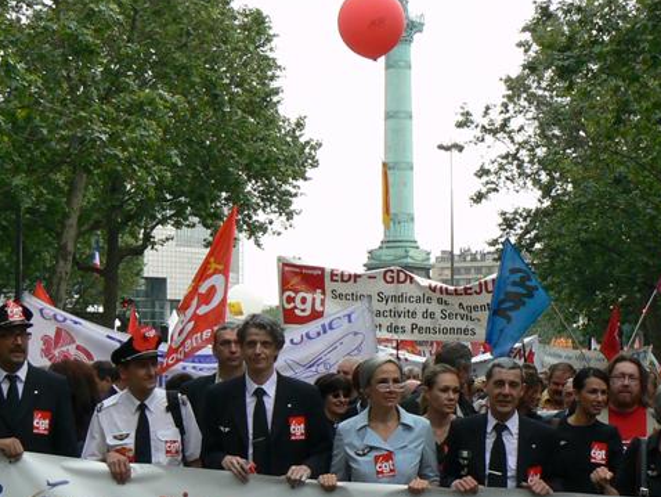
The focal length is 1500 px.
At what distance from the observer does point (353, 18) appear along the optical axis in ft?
64.6

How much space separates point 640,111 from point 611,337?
16.7ft

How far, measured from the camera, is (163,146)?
41.5 metres

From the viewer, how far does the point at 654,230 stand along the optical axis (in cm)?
4261

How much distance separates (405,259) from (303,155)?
21.2 metres

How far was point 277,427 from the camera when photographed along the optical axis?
281 inches

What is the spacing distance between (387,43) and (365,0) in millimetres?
645

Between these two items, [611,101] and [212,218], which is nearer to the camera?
[611,101]

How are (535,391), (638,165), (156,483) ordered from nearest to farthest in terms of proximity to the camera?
(156,483)
(535,391)
(638,165)

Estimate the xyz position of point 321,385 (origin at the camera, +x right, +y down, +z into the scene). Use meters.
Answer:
(-0.06, 0.89, 9.75)

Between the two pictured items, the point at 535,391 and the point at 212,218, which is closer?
the point at 535,391

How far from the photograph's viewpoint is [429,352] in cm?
1631

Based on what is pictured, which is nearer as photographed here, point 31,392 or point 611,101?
point 31,392

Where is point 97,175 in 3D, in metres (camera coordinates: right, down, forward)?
(-5.72, -1.80, 36.69)

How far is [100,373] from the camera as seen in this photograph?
11.2m

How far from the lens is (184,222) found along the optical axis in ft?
159

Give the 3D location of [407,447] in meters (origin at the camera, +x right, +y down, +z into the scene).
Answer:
(0.36, 0.94, 7.02)

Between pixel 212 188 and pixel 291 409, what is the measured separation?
1575 inches

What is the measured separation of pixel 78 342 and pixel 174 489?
5.85 metres

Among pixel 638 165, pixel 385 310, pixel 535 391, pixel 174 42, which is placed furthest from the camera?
pixel 174 42

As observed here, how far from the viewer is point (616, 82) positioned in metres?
31.8

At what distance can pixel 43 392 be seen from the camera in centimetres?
721

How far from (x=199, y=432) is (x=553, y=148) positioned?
39.6 metres
